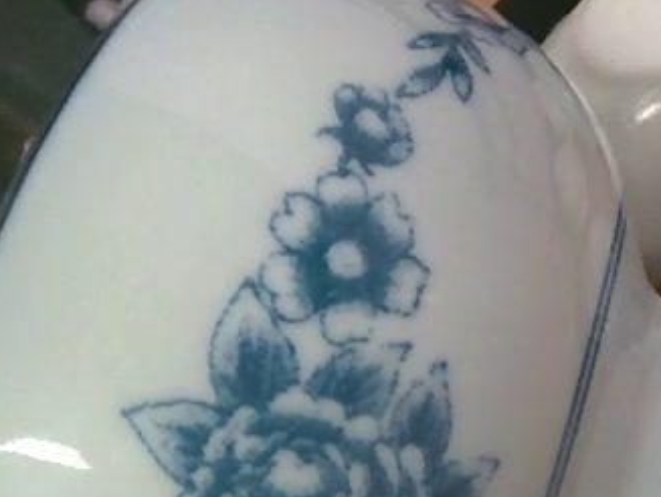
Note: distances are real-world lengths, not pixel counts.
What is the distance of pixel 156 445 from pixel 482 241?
3.0 cm

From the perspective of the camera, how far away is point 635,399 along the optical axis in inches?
3.01

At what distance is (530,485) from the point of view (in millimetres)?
66

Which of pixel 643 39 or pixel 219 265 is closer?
pixel 219 265

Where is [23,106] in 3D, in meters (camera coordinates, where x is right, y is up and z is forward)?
(-0.044, 0.020, 0.114)

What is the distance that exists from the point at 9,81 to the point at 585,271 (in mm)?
82

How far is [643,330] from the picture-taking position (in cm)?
7.9

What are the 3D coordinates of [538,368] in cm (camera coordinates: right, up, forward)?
(1.7, -1.0, 6.6)

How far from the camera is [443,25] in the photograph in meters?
0.073

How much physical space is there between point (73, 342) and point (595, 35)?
0.823ft

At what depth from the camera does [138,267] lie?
0.185 feet

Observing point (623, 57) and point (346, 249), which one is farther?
point (623, 57)

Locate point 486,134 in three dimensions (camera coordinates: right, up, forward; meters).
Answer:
(0.013, 0.009, 0.068)

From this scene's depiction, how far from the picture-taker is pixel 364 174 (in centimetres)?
6.1

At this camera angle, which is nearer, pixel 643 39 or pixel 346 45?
pixel 346 45

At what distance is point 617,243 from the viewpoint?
0.078 m

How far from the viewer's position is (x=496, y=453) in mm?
63

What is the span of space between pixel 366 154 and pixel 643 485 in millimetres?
43

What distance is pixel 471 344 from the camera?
6.2 cm

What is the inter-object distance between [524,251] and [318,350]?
0.021 metres
